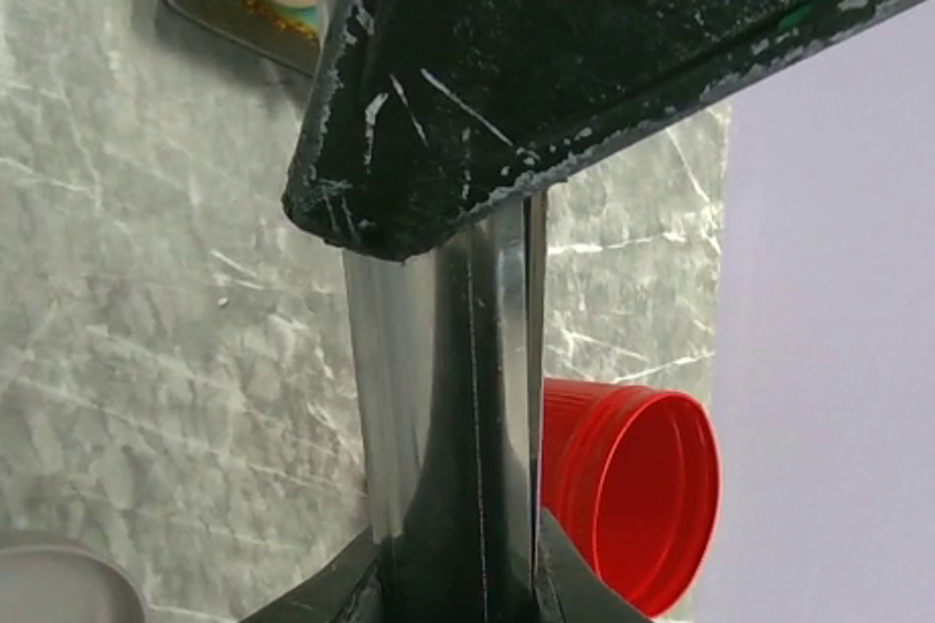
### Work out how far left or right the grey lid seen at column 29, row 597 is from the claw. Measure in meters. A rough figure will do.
left by 0.17 meters

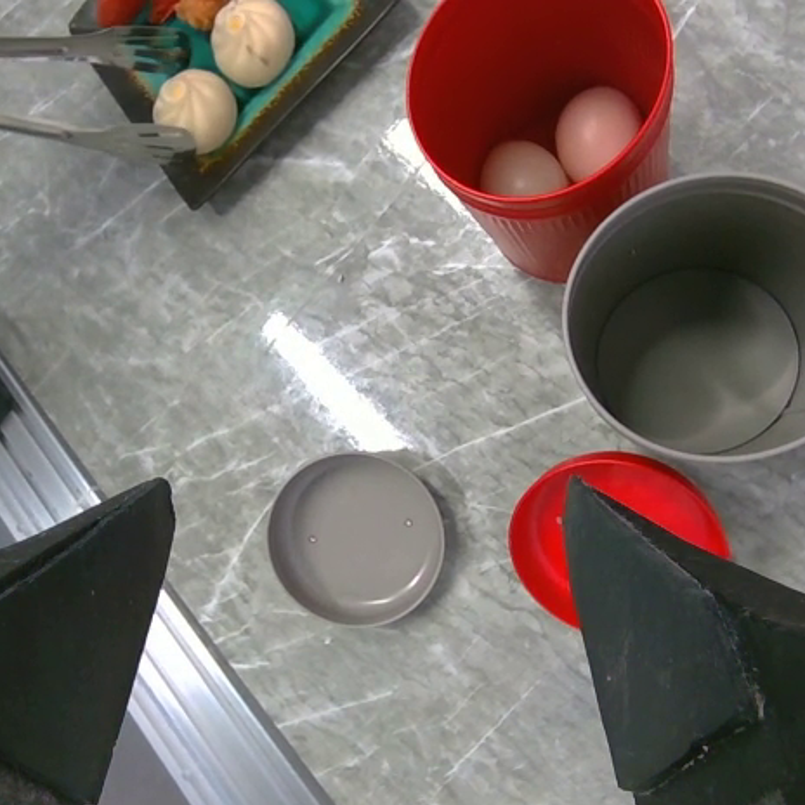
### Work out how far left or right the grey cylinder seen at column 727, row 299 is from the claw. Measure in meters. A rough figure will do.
right by 0.19 meters

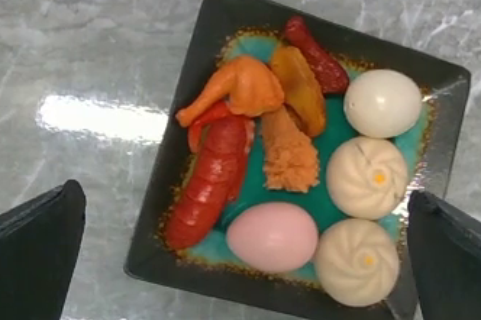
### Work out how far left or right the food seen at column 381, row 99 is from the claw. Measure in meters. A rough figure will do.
right by 0.08 meters

